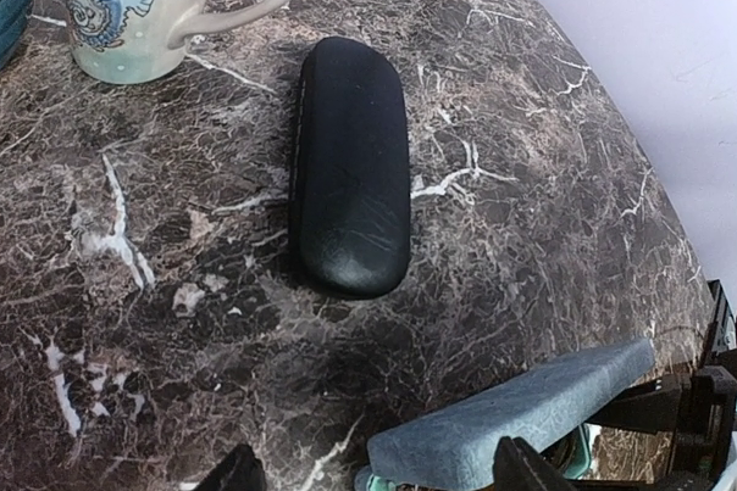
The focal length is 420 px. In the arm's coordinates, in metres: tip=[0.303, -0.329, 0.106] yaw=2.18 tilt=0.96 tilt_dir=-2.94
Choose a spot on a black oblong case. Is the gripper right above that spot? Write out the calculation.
Black oblong case: at (350, 212)
Where the gripper would land: (276, 444)
Error right in the image ~ 0.017 m
Error up in the image ~ 0.100 m
Image right, in the arm's axes = (cos(yaw), sin(yaw)) = (cos(2.18), sin(2.18)) = (-0.572, 0.820)
Image up, in the arm's axes = (-sin(yaw), cos(yaw)) = (-0.820, -0.572)
Move = error right * image right + error up * image up = 0.017 * (-0.572, 0.820) + 0.100 * (-0.820, -0.572) = (-0.092, -0.043) m
Goal = tip + move = (0.303, -0.329) + (-0.092, -0.043) = (0.211, -0.372) m
Length of the move = sqrt((-0.092)**2 + (-0.043)**2) = 0.102 m
Lined up (within 0.02 m)? 0.102 >= 0.02, so no
